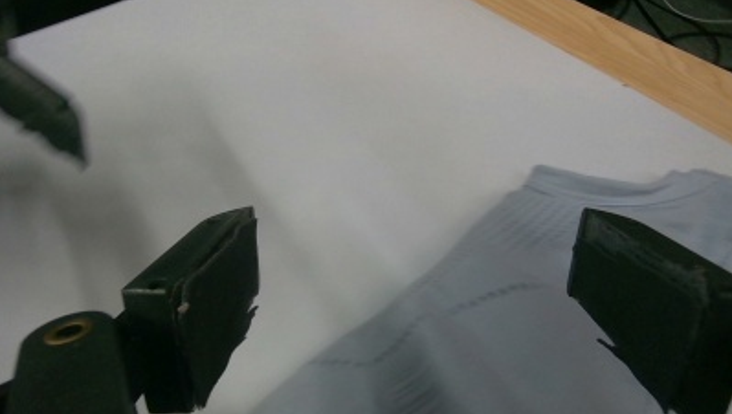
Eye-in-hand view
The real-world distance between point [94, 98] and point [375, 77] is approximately 9.1 in.
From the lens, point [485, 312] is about 7.5 in away.
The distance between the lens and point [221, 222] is 3.4 in.
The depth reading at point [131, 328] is 2.5 in.
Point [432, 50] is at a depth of 13.1 in.
